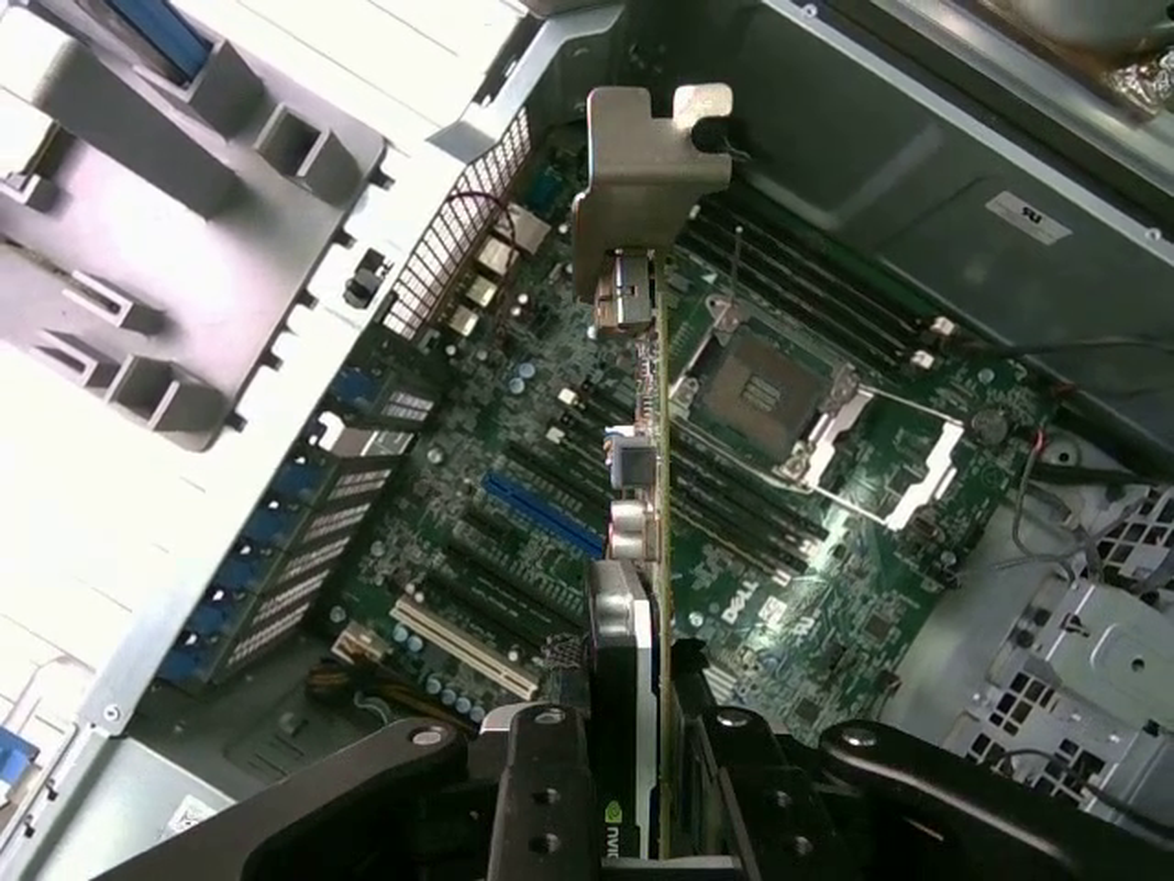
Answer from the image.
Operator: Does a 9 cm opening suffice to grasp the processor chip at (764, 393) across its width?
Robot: yes
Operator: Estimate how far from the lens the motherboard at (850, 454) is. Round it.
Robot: 39 cm
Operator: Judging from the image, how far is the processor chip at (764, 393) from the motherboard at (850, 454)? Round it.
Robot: 6 cm
